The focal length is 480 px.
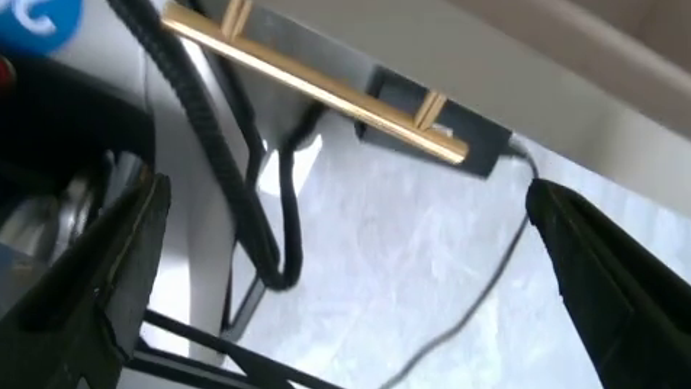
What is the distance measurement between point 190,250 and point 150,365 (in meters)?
0.238

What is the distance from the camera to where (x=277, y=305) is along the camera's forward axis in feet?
2.810

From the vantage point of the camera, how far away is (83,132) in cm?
41.3

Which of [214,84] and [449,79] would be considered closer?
[449,79]

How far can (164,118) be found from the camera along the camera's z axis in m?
0.407

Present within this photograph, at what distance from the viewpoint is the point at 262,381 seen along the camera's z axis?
275 mm

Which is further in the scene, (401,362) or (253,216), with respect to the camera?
(401,362)

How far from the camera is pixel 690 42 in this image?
0.246 m

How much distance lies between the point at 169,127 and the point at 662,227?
2.813 ft

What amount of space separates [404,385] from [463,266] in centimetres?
33.1

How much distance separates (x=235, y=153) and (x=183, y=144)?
5.0cm

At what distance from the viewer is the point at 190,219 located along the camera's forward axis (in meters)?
0.460

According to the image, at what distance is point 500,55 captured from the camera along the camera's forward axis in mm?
113

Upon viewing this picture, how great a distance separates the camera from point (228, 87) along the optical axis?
1.375 feet

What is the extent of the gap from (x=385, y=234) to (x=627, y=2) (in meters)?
0.545

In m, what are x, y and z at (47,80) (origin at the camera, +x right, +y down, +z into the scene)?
(-0.252, -0.096, 0.385)

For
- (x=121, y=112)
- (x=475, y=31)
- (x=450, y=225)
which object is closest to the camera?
(x=475, y=31)

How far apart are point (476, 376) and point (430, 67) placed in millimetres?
1012

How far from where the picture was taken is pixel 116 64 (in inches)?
15.15

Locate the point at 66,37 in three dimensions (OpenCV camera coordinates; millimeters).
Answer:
(-225, -127, 368)

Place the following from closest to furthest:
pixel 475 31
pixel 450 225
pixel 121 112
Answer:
pixel 475 31 < pixel 121 112 < pixel 450 225

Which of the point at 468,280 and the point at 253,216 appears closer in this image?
the point at 253,216

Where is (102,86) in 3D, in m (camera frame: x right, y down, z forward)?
(-0.208, -0.093, 0.393)
